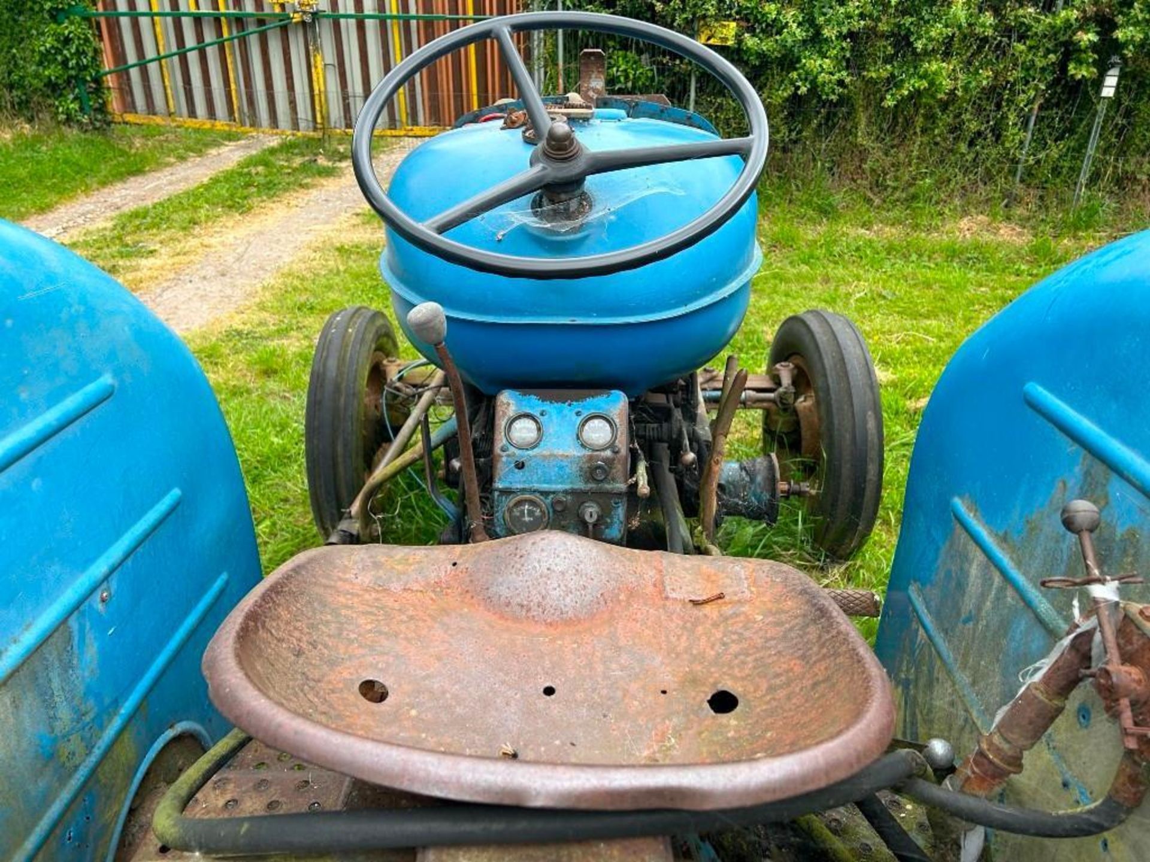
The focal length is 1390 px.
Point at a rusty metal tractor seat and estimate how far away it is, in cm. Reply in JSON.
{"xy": [554, 675], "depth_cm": 113.3}
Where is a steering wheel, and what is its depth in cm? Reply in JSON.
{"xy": [562, 149], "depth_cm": 143.0}
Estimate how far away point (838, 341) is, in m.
1.948
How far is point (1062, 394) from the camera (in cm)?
121.0
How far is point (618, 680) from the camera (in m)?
1.139
